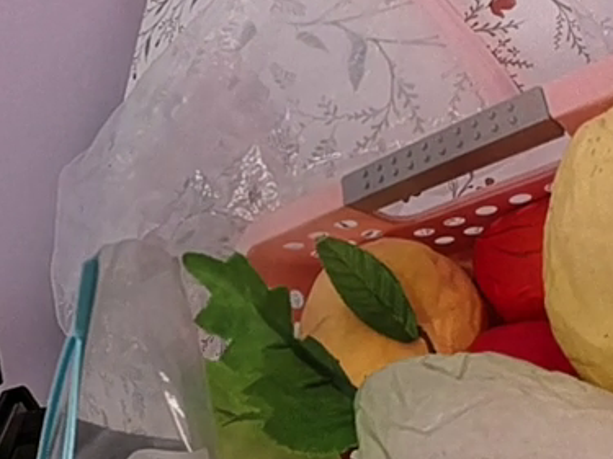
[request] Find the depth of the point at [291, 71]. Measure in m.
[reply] around 0.368 m
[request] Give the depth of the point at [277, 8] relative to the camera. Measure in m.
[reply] around 0.392 m
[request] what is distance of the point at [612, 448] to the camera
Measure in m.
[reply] around 0.079 m
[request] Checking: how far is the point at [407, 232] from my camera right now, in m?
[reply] around 0.217 m
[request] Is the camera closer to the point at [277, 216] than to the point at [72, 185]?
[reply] yes
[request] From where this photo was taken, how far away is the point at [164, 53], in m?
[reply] around 0.505 m
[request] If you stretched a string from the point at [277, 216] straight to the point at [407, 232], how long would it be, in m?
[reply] around 0.052 m
